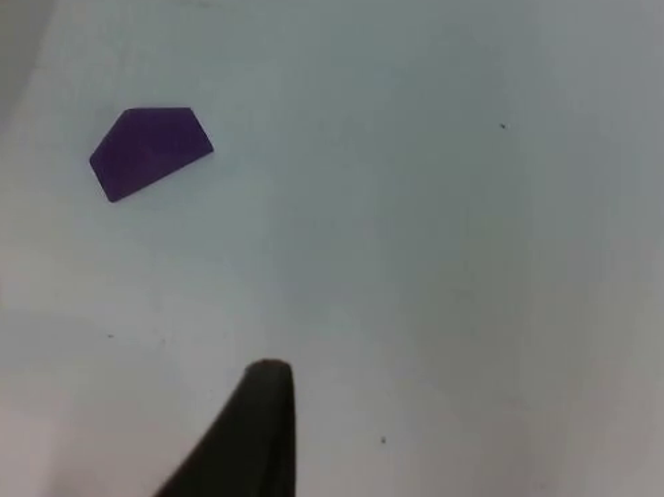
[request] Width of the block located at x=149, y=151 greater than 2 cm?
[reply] Yes.
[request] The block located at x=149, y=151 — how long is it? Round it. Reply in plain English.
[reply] The physical length of the block located at x=149, y=151 comes to roughly 6 cm.
